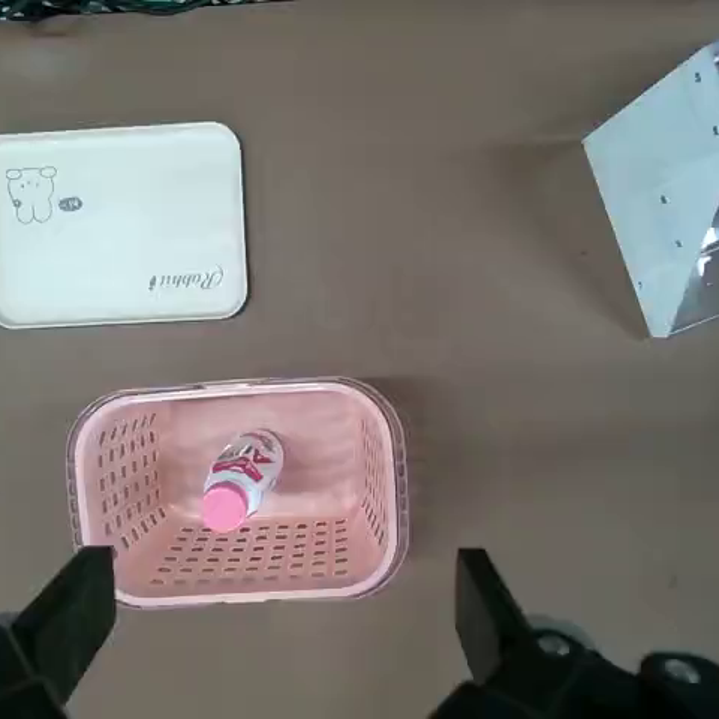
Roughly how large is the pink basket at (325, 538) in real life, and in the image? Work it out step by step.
True size ≈ 29.8 cm
Opposite edges: (70, 501), (406, 483)
Size in the image = √((406 - 70)² + (501 - 483)²) = 336 px
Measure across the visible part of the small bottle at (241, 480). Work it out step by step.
True size ≈ 5.5 cm
Opposite edges: (214, 462), (262, 495)
Size in the image = √((262 - 214)² + (495 - 462)²) = 58 px
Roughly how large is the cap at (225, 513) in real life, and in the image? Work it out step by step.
True size ≈ 3.9 cm
Opposite edges: (225, 483), (225, 531)
Size in the image = 531 - 483 = 48 px
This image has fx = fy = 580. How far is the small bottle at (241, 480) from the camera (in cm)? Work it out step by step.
Depth = focal length × true size / size in the image = 580 × 5.5 / 58 = 55.0 cm
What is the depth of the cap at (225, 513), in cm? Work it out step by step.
Depth = focal length × true size / size in the image = 580 × 3.9 / 48 = 47.1 cm
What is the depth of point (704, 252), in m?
0.53
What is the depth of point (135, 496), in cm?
61.2
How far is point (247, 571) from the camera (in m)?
0.57
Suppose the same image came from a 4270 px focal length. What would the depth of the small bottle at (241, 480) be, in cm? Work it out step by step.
Depth = focal length × true size / size in the image = 4270 × 5.5 / 58 = 404.9 cm
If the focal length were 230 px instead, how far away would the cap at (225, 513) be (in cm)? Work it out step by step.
Depth = focal length × true size / size in the image = 230 × 3.9 / 48 = 18.7 cm
